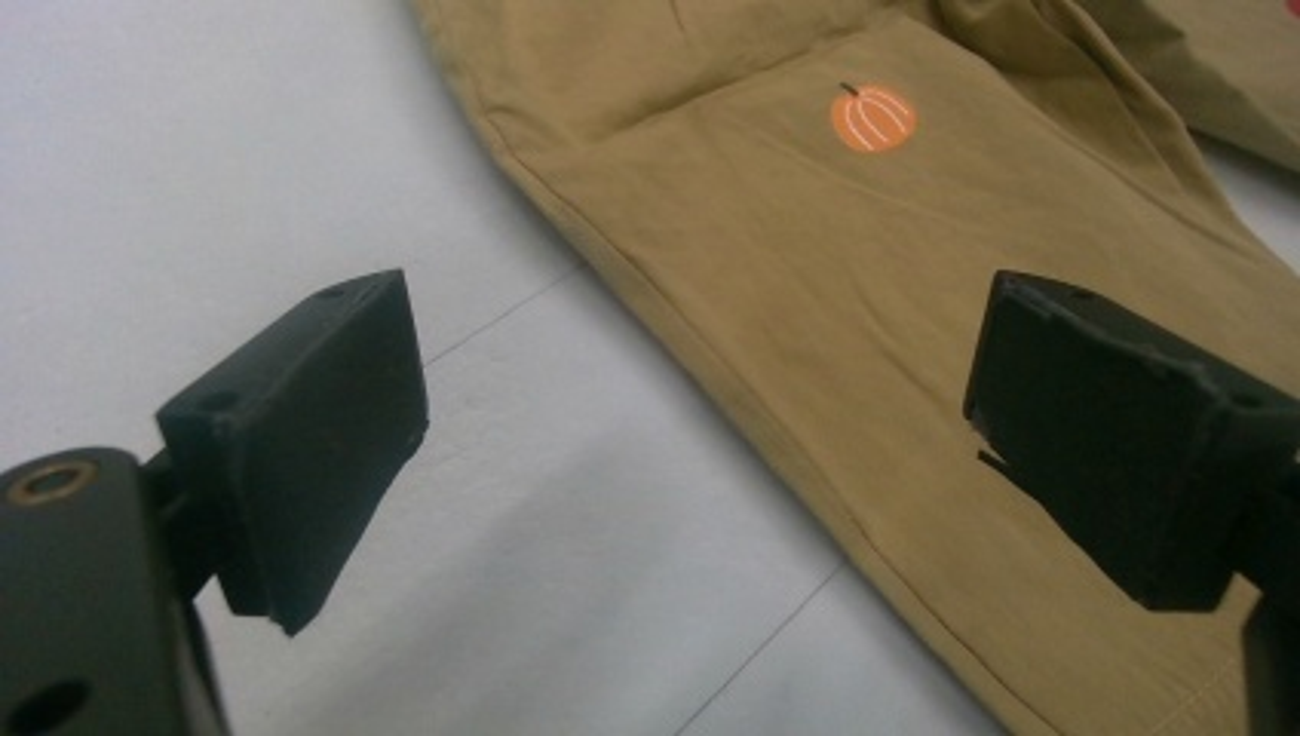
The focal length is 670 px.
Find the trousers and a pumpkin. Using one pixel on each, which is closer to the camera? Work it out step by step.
Trousers: pixel (856, 262), depth ≈ 17.3 cm
Pumpkin: pixel (872, 121), depth ≈ 19.5 cm
Depths: 17.3 < 19.5
Closer to the camera: trousers
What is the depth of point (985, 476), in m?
0.148
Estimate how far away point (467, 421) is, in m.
0.146
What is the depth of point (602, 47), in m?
0.200
